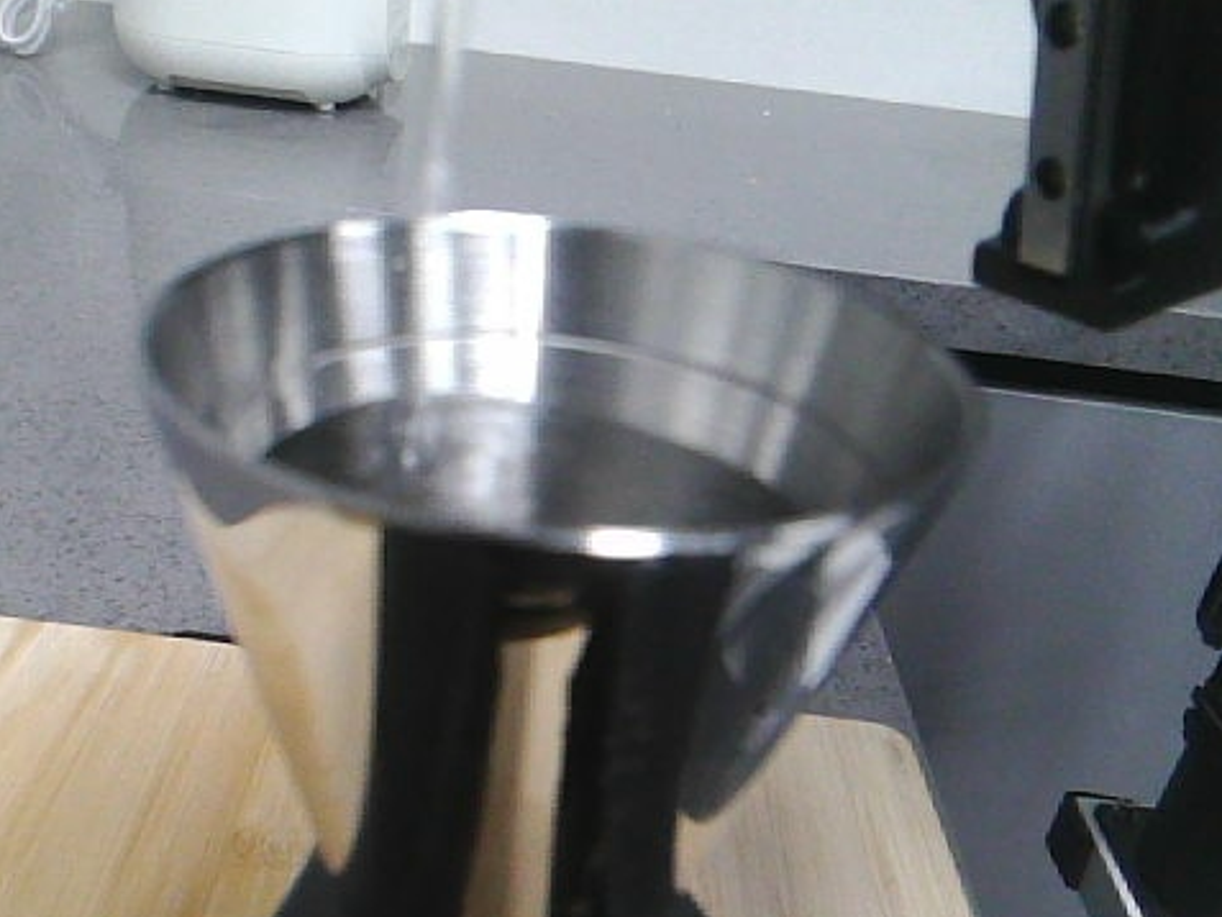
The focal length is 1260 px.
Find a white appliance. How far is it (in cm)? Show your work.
Position in the image: (321, 49)
Endpoints: (124, 51), (403, 51)
Span in pixels = 403 - 124 = 279 px
Real span ~ 20.8 cm
Distance from the camera = focal length * real span / span in pixels = 1260 * 20.8 / 279 = 93.9 cm
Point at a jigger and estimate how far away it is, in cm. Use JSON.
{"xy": [554, 498], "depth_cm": 11.7}
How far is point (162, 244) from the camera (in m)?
0.65
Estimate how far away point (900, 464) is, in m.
0.10
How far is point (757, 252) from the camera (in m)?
0.77
